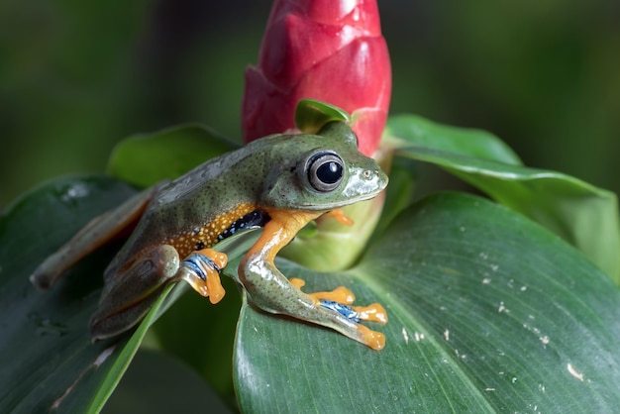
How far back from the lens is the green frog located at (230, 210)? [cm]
roughly 18.9cm
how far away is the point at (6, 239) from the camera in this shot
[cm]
roughly 21.8cm
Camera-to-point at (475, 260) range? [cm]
roughly 19.6cm
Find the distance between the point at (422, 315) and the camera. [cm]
roughly 18.5cm
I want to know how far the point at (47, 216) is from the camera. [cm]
roughly 22.3cm
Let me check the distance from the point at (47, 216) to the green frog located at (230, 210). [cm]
roughly 5.4cm
